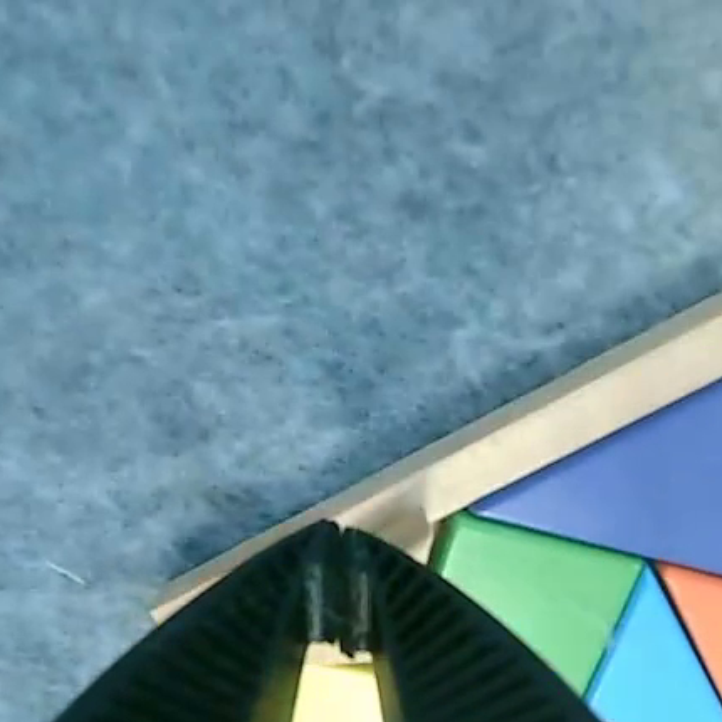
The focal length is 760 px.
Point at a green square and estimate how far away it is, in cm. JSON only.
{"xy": [558, 591], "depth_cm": 13.7}
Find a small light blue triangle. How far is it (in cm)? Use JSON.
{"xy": [650, 687], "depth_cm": 14.4}
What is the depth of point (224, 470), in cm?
13.9
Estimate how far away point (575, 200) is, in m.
0.122
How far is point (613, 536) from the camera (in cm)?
13.3
